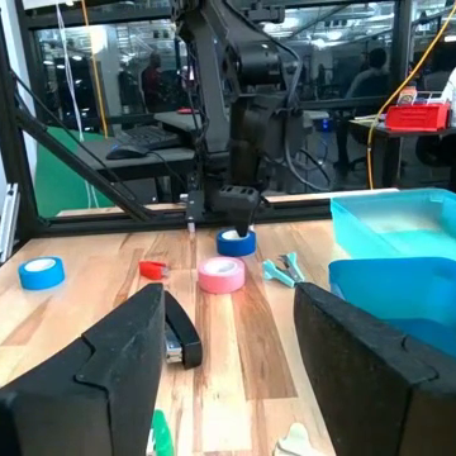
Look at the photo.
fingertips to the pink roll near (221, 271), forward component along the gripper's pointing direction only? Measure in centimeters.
39.7
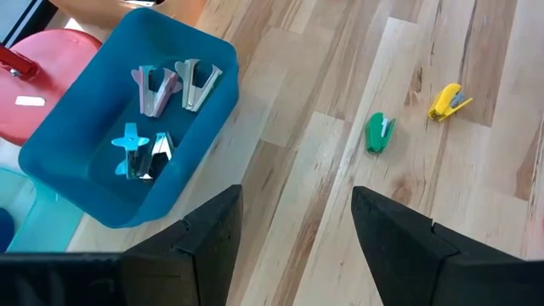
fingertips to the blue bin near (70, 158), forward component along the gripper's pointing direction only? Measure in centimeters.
16.5
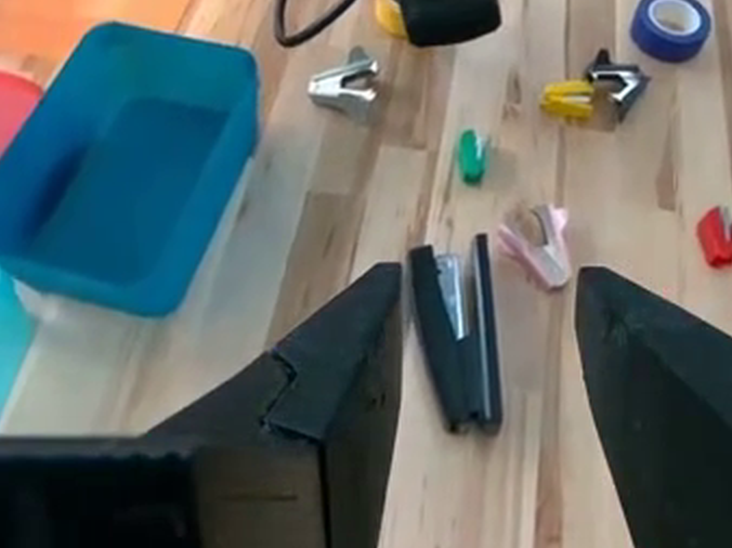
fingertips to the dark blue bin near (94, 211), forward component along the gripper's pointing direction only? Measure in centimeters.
35.3
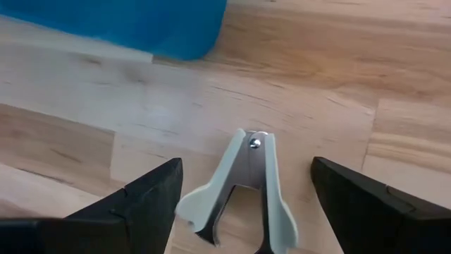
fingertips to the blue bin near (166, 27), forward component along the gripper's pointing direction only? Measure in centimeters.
4.3
